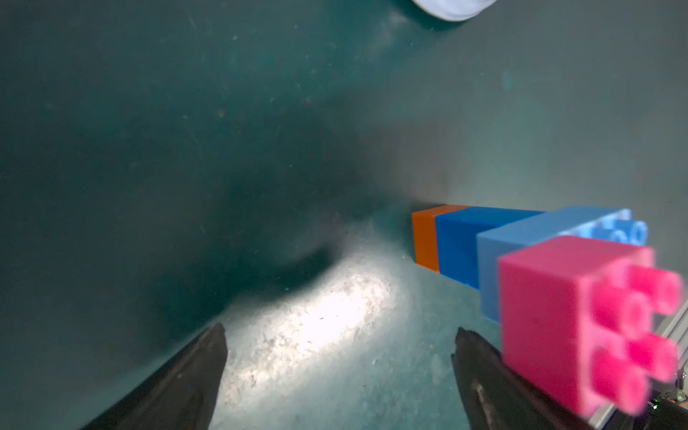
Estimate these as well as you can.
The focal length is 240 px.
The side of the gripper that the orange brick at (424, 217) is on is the right.
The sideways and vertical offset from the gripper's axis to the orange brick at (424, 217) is 0.047 m right and 0.023 m up.
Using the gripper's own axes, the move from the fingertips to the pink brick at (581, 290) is 0.052 m right, 0.050 m up and 0.024 m back.
